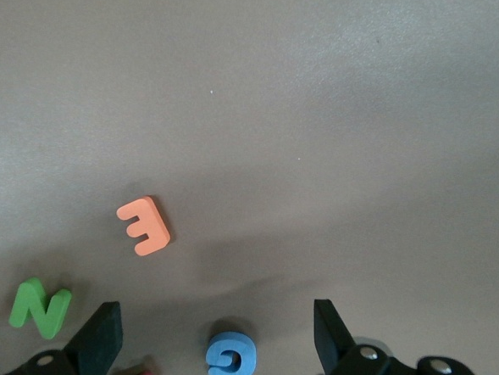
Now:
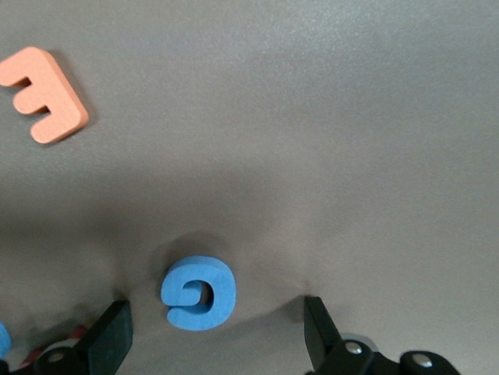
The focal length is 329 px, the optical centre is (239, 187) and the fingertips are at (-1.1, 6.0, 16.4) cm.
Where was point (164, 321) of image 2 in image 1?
[204, 372]
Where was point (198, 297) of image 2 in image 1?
[230, 362]
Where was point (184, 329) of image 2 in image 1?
out of view
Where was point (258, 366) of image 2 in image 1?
out of view
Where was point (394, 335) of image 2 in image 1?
out of view
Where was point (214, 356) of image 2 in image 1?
out of view
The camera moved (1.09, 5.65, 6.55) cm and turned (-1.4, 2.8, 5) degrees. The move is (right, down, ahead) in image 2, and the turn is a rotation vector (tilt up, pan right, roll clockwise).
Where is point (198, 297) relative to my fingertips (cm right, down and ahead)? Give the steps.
Same point in image 1: (230, 362)
Lens distortion: small
Without the rotation = (230, 362) rotated by (1.4, -2.8, -5) degrees = (229, 353)
Shift in y = 353 - 297 = 56 px
Pixels from centre = 353 - 187 = 166 px
Depth = (focal length · move down - pixels from centre · move ahead) / shift = (329 · 5.65 - 166 · 6.55) / 56 = (1858.85 - 1087.3) / 56 = 771.55 / 56 = 13.8 cm
Right of the camera = (x - centre x) · depth / focal length = (198 - 239) · 13.8 / 329 = -1.7 cm
Down from the camera = (y - centre y) · depth / focal length = (297 - 187) · 13.8 / 329 = 4.6 cm
Offset = (right, down, depth) - fingertips = (-1.7, 4.6, 13.8) - (-1.1, 6.0, 16.4) = (-0.6, -1.4, -2.6) cm
Between the fingers? maybe
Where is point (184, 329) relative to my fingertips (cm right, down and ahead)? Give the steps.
Same point in image 1: out of view, so can't triangulate
Estimated depth ≈ 14.7 cm
Right of the camera = (x - centre x) · depth / focal length = (184 - 239) · 14.7 / 329 = -2.5 cm
Down from the camera = (y - centre y) · depth / focal length = (329 - 187) · 14.7 / 329 = 6.3 cm
Offset = (right, down, depth) - fingertips = (-2.5, 6.3, 14.7) - (-1.1, 6.0, 16.4) = (-1.4, 0.3, -1.7) cm
Between the fingers? yes
